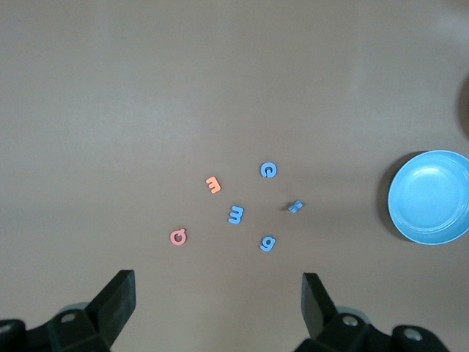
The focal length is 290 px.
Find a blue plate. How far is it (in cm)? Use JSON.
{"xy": [429, 191], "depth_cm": 60.0}
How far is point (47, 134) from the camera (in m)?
0.587
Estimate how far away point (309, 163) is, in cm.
59.6
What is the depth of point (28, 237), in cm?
61.4
